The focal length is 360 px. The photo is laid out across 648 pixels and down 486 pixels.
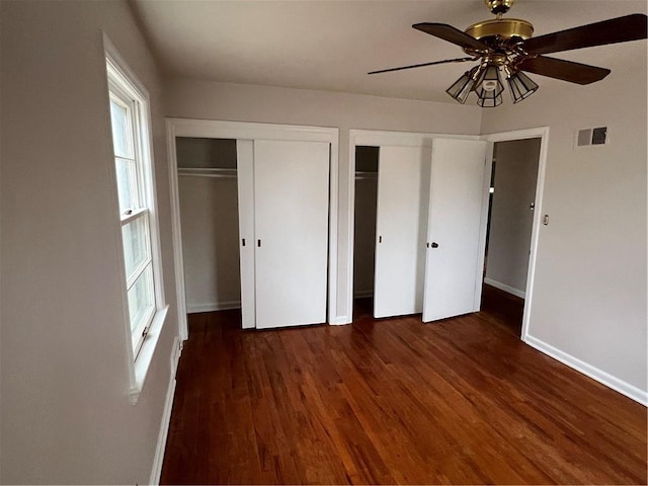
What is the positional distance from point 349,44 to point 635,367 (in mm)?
3033

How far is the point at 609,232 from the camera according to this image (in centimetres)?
276

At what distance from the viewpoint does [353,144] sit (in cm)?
359

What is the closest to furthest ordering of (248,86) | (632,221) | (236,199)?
(632,221), (248,86), (236,199)

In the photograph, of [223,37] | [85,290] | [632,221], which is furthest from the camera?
[632,221]

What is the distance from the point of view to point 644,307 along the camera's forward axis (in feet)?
8.44

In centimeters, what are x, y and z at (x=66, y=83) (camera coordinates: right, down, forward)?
(-69, -43, 97)

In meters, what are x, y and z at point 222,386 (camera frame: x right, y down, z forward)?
(-0.77, 1.08, 2.71)

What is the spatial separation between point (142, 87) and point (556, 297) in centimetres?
358

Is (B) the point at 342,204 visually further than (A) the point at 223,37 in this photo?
Yes

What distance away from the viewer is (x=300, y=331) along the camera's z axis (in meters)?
3.71

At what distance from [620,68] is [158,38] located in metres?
3.10

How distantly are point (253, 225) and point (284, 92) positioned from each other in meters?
1.26

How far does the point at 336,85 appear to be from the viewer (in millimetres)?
3172

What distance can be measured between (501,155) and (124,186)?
4.84m

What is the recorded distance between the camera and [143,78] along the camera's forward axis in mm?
2100

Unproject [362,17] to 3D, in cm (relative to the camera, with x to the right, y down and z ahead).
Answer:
(20, -114, 182)

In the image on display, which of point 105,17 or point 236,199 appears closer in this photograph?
point 105,17

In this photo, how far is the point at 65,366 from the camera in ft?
2.88

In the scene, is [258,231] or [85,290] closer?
[85,290]

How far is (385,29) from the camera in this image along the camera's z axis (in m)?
1.96

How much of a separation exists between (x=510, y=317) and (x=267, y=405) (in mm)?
3050

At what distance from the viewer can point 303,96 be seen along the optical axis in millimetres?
3365
